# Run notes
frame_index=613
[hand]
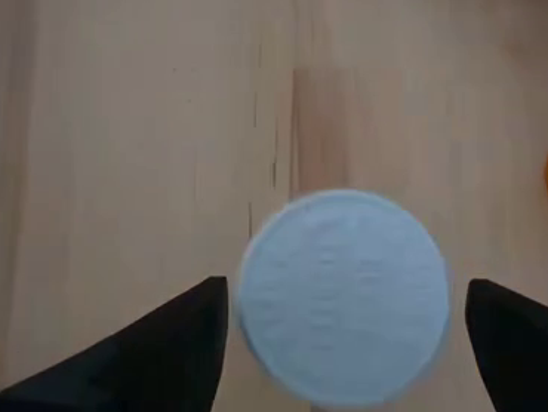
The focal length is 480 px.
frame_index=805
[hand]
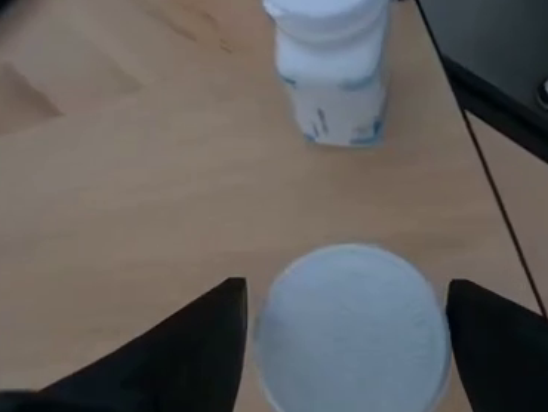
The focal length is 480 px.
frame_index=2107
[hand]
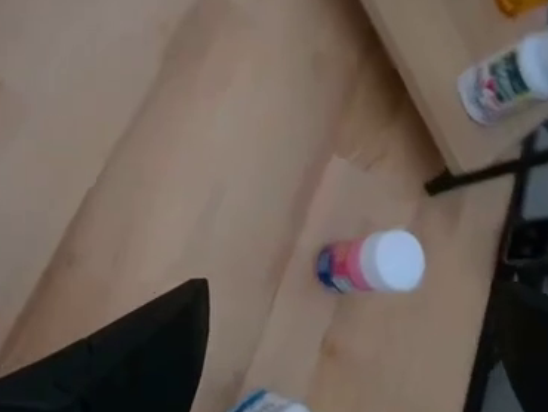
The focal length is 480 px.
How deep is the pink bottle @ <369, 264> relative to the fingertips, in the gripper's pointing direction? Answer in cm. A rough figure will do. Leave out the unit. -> 17
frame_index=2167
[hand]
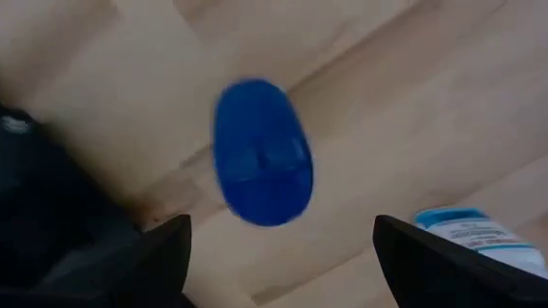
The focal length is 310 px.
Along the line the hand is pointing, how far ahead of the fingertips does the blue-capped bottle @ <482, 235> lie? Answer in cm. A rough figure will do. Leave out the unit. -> 7
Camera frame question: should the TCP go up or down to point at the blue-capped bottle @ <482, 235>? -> down
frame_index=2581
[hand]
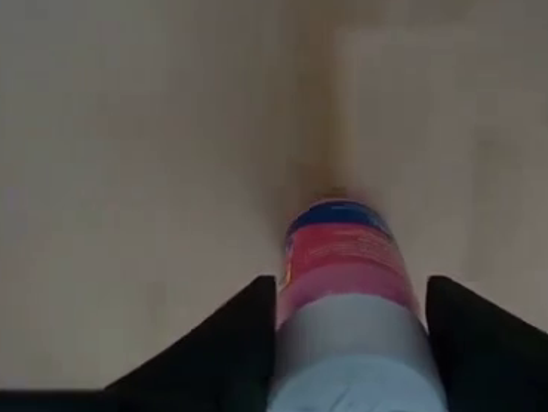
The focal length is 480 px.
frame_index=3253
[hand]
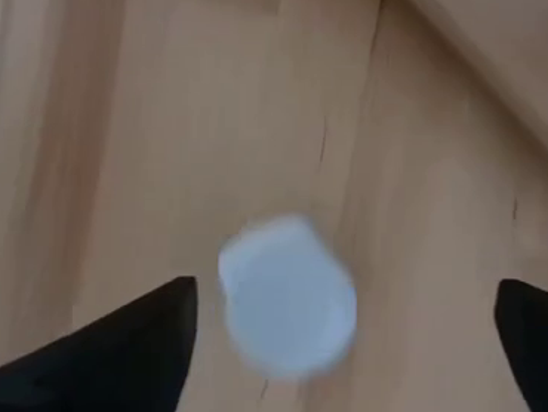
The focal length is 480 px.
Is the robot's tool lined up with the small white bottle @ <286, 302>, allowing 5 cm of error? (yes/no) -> Yes.
